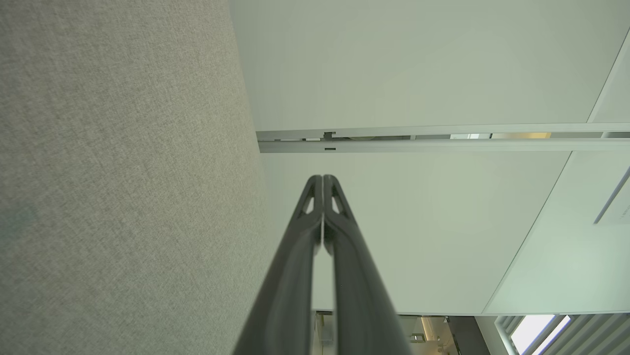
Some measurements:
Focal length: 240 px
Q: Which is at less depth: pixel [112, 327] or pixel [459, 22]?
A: pixel [112, 327]
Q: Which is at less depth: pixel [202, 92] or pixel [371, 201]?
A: pixel [202, 92]
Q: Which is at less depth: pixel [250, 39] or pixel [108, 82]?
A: pixel [108, 82]
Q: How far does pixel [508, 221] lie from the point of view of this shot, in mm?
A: 808 millimeters
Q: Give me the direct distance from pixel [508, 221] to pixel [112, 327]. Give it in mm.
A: 1038 millimeters
